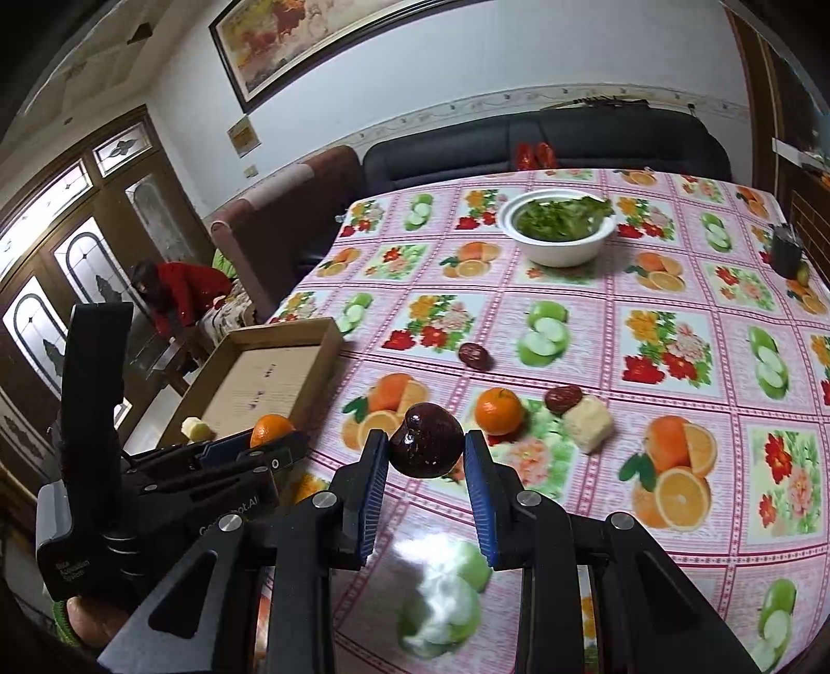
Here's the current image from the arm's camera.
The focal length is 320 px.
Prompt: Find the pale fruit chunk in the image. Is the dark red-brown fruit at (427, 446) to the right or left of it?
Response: left

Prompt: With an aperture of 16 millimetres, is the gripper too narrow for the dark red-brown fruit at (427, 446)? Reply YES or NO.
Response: YES.

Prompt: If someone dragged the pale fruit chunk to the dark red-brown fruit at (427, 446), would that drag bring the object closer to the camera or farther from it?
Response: closer

